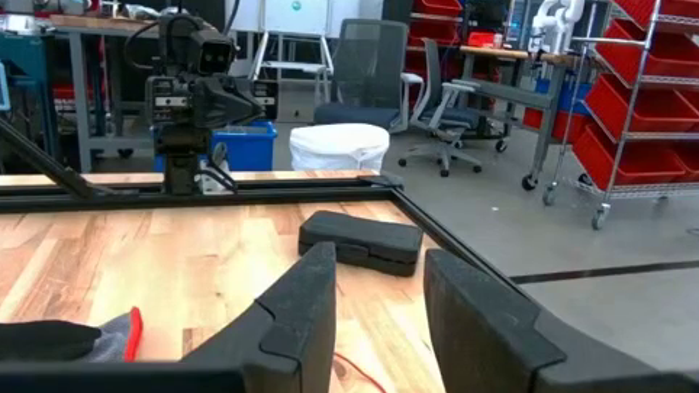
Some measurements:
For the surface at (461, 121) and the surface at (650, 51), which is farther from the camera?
surface at (461, 121)
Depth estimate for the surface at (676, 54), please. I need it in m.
2.79
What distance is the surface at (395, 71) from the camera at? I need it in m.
3.09
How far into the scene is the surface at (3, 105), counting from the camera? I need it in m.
2.02
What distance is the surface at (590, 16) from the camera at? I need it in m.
3.03
